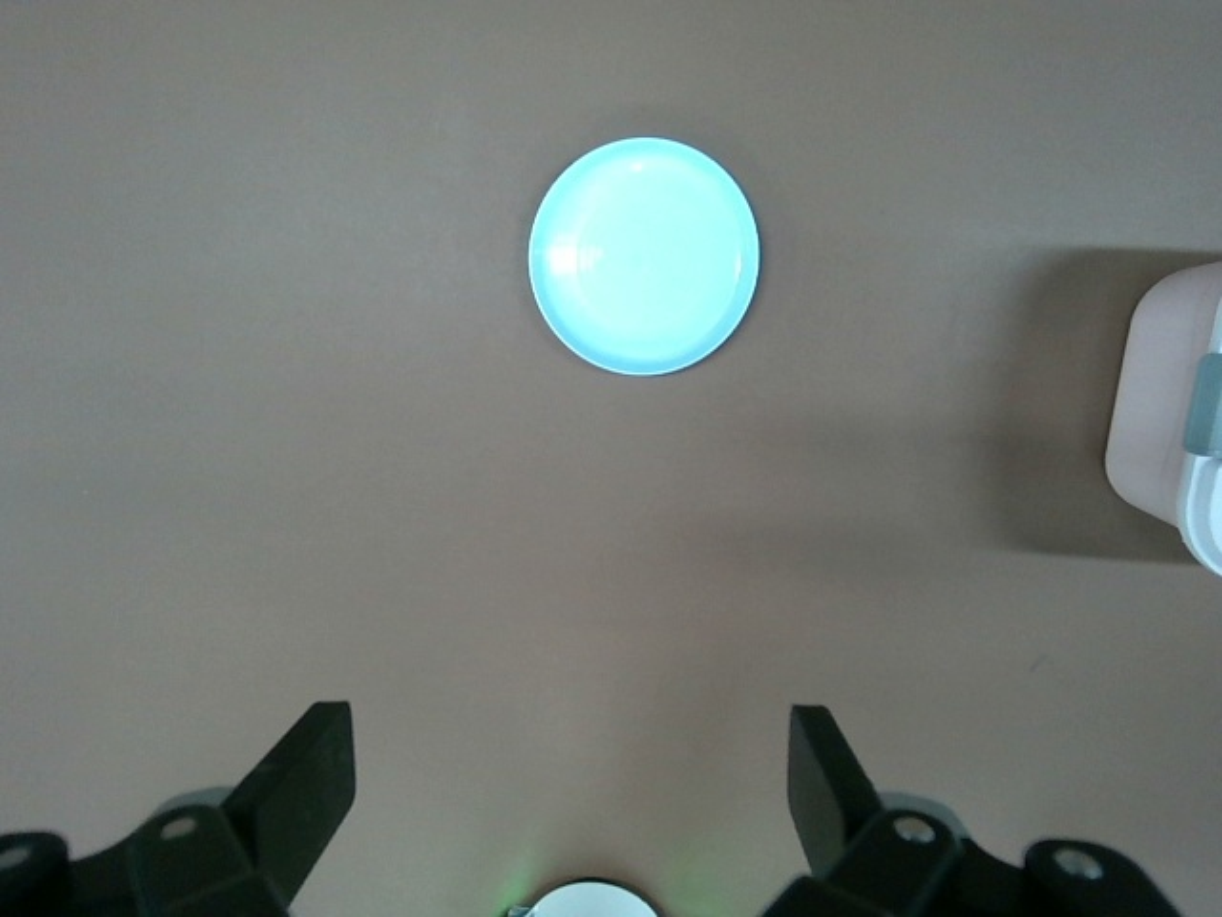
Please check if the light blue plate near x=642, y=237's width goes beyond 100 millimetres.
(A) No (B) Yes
(B) Yes

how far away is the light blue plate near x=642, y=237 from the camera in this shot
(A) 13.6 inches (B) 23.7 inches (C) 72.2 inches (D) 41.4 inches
(B) 23.7 inches

